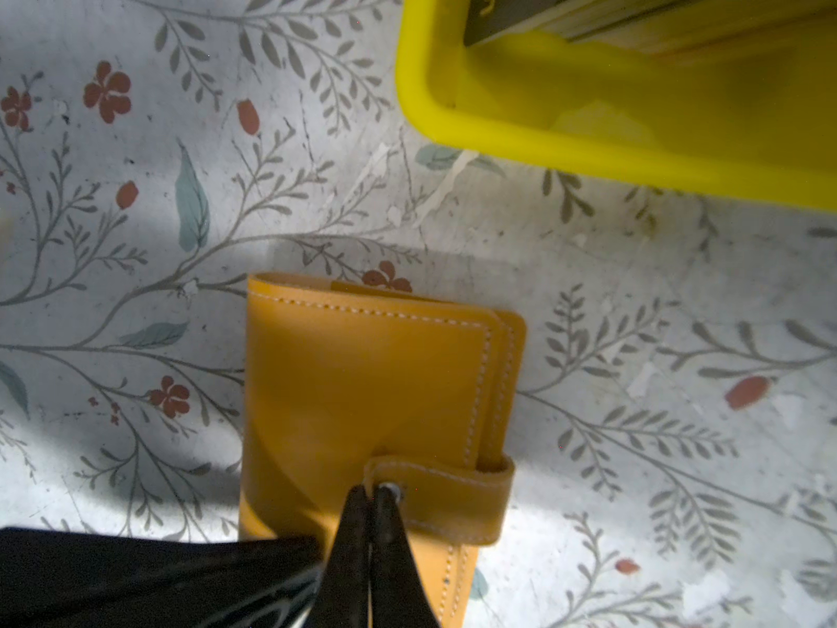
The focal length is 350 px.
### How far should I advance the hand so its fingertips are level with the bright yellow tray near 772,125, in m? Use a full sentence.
Moving straight along its axis, the tool tip reaches the level of the bright yellow tray near 772,125 after 0.030 m.

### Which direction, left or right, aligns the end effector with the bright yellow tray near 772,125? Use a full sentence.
Relative to my fingers, the bright yellow tray near 772,125 is on my right.

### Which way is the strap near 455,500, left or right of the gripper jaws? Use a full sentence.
In this image, the strap near 455,500 sits on the gripper's right.

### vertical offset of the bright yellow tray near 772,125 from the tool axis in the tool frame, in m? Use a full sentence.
The up/down offset of the bright yellow tray near 772,125 from the tool axis, in gripper coordinates, is 0.086 m up.

